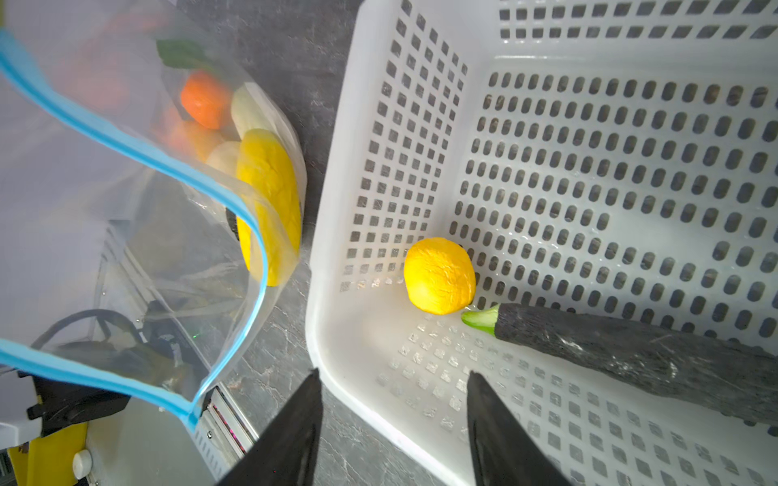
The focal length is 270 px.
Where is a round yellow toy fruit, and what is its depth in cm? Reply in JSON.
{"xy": [439, 267], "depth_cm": 18.6}
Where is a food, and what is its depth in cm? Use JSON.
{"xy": [266, 169], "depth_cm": 22.1}
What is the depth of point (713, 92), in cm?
15.5
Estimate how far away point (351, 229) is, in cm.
16.9
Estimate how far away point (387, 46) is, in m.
0.153
